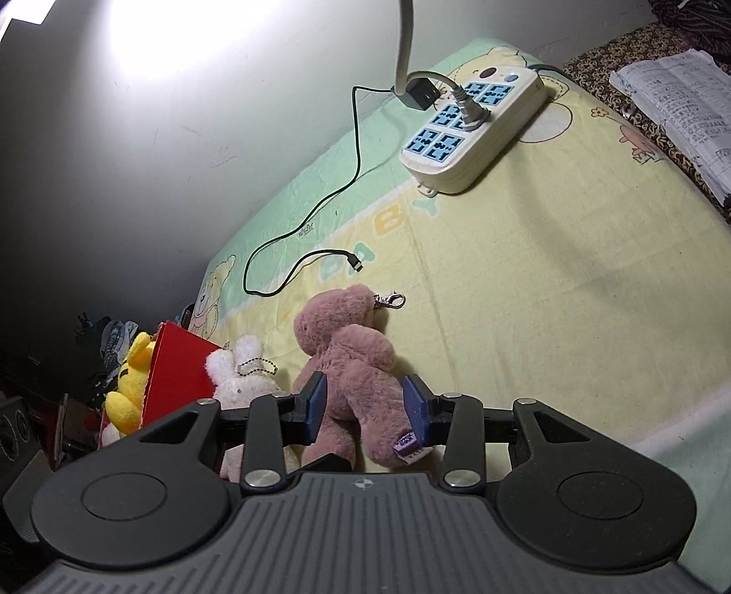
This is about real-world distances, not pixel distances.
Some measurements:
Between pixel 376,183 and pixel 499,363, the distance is 28.4 cm.
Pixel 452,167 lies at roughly 27.5 cm from the camera.
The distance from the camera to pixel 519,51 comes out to 33.9 cm.
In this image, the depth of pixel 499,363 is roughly 20.1 cm.
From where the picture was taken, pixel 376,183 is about 40.7 cm away.
